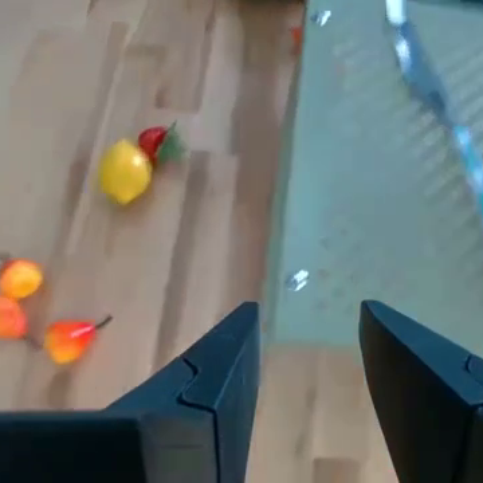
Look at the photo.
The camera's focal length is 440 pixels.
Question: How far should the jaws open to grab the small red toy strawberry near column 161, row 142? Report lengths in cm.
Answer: Roughly 3.5 centimeters.

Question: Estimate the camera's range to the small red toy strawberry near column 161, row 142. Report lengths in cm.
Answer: Roughly 37.2 centimeters.

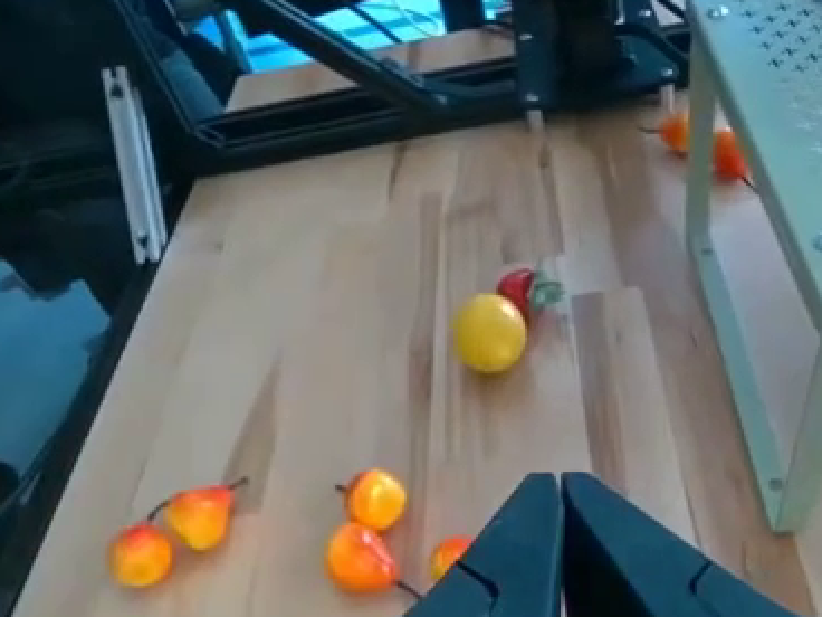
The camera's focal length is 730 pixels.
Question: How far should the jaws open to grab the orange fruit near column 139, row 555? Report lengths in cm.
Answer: Roughly 2.9 centimeters.

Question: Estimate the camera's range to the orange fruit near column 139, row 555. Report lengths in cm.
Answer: Roughly 36.3 centimeters.

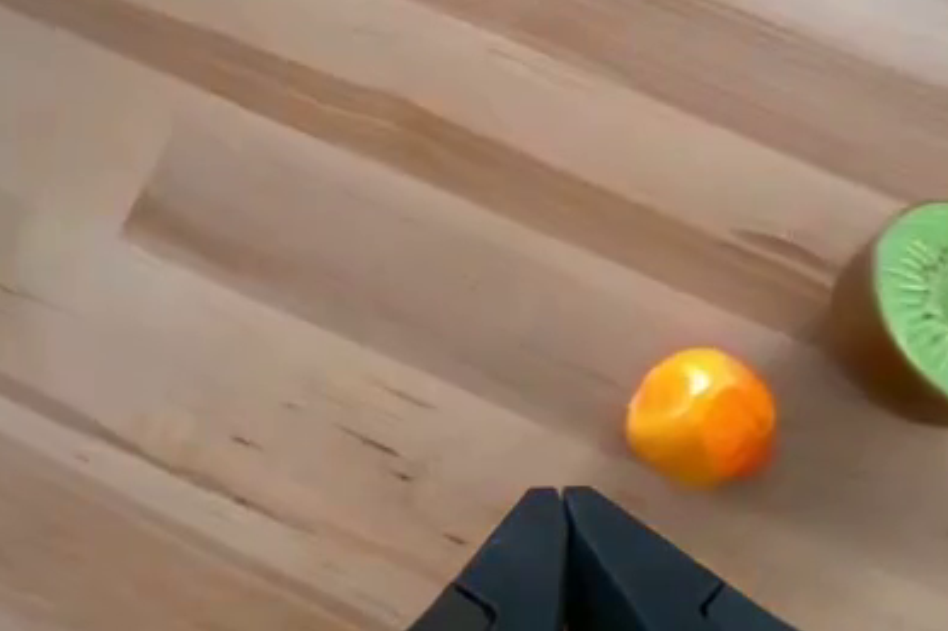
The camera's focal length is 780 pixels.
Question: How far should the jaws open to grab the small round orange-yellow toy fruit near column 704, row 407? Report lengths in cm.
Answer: Roughly 3.1 centimeters.

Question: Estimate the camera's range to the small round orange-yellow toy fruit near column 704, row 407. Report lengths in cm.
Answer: Roughly 16.4 centimeters.

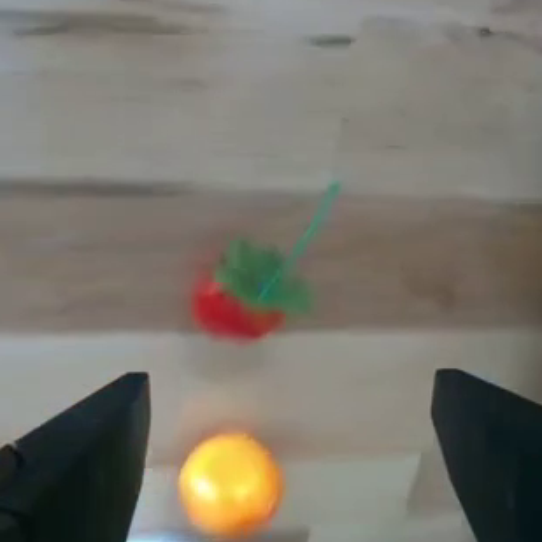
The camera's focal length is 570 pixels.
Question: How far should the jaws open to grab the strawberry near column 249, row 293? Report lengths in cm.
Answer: Roughly 3.1 centimeters.

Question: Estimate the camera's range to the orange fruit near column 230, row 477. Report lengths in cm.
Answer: Roughly 17.1 centimeters.

